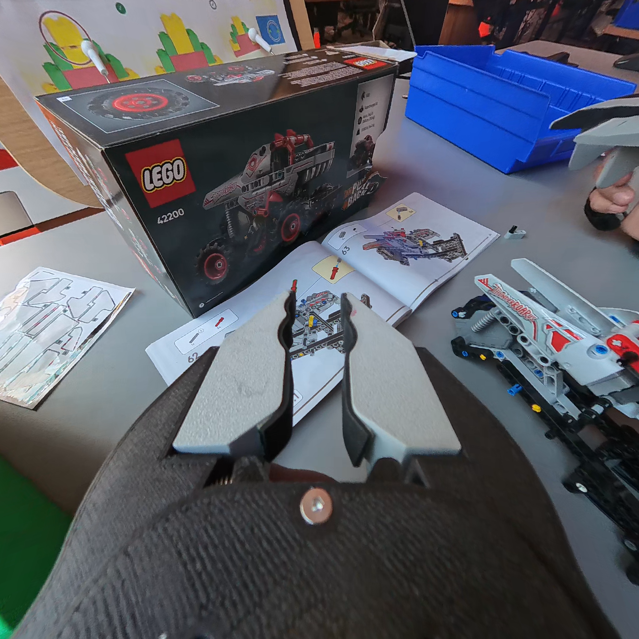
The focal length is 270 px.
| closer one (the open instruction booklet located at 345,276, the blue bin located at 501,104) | The open instruction booklet |
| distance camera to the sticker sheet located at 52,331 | 22.5 cm |
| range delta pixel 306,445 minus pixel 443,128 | -30.8 cm |
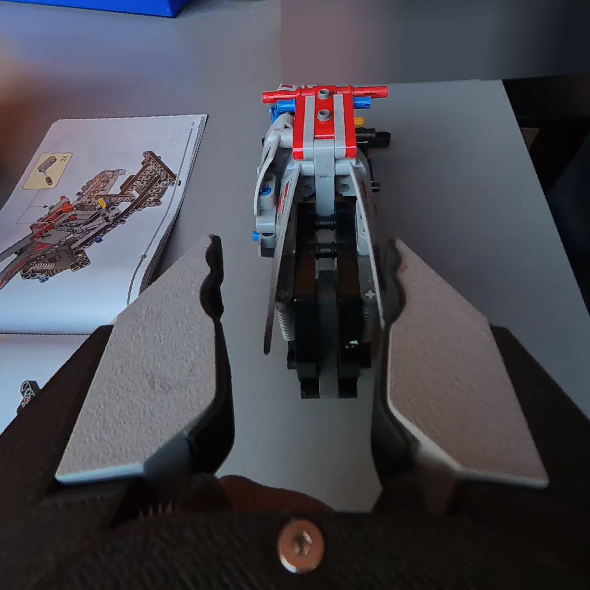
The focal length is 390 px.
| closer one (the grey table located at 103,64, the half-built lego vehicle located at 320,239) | The half-built lego vehicle |
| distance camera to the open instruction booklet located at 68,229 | 25.1 cm |
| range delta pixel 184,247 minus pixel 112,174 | -3.7 cm |
